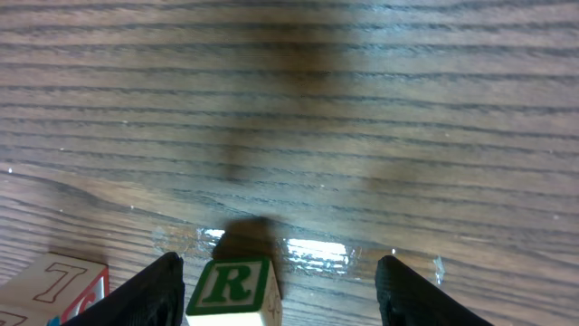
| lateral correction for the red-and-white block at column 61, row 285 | Left |
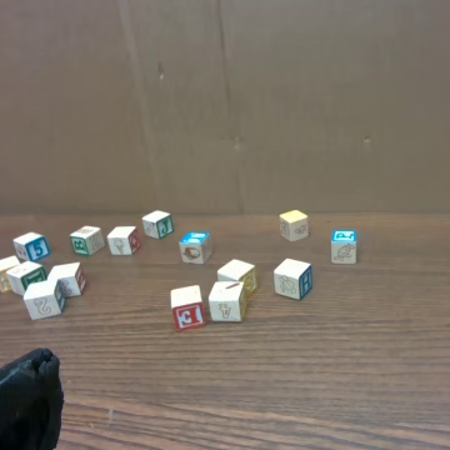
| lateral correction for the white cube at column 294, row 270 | Right |
